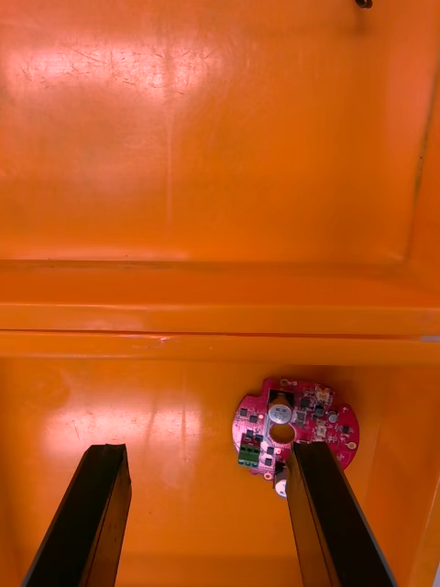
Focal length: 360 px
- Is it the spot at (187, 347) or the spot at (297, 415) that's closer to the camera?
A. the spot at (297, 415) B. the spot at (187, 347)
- B.
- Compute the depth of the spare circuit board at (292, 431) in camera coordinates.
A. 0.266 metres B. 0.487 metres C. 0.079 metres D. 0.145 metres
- A.
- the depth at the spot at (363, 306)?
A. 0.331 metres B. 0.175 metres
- B.
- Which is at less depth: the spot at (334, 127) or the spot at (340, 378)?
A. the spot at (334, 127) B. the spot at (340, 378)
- A.
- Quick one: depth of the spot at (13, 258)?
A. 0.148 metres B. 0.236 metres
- B.
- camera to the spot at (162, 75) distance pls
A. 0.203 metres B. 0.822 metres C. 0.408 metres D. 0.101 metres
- A.
